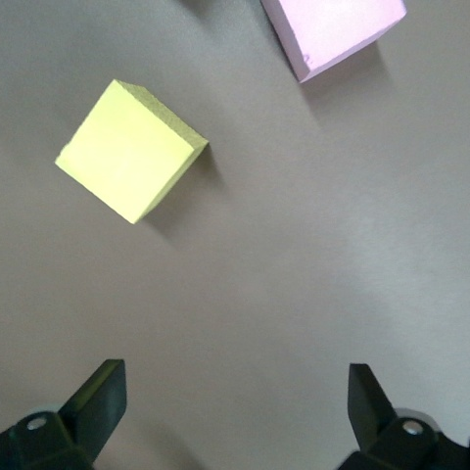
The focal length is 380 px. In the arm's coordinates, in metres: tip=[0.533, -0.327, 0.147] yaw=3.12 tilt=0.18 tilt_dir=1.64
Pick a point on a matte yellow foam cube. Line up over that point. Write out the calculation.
Matte yellow foam cube: at (131, 149)
Spot straight below the gripper: (245, 265)
Offset right in the picture ≈ -0.064 m
Offset up in the picture ≈ 0.096 m
Picture right, in the arm's axes = (cos(yaw), sin(yaw)) = (cos(3.12), sin(3.12)) = (-1.000, 0.022)
Picture up, in the arm's axes = (-sin(yaw), cos(yaw)) = (-0.022, -1.000)
Move = offset right × picture right + offset up × picture up = -0.064 × (-1.000, 0.022) + 0.096 × (-0.022, -1.000) = (0.062, -0.097) m
Target = tip + move = (0.533, -0.327) + (0.062, -0.097) = (0.595, -0.424) m
Length of the move = √(0.062² + (-0.097)²) = 0.115 m
Already lined up (within 0.02 m)? 0.115 ≥ 0.02, so no
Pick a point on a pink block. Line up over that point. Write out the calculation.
Pink block: at (320, 31)
Spot straight below the gripper: (245, 265)
Offset right in the picture ≈ 0.048 m
Offset up in the picture ≈ 0.158 m
Picture right, in the arm's axes = (cos(yaw), sin(yaw)) = (cos(3.12), sin(3.12)) = (-1.000, 0.022)
Picture up, in the arm's axes = (-sin(yaw), cos(yaw)) = (-0.022, -1.000)
Move = offset right × picture right + offset up × picture up = 0.048 × (-1.000, 0.022) + 0.158 × (-0.022, -1.000) = (-0.051, -0.157) m
Target = tip + move = (0.533, -0.327) + (-0.051, -0.157) = (0.482, -0.484) m
Length of the move = √((-0.051)² + (-0.157)²) = 0.165 m
Already lined up (within 0.02 m)? 0.165 ≥ 0.02, so no
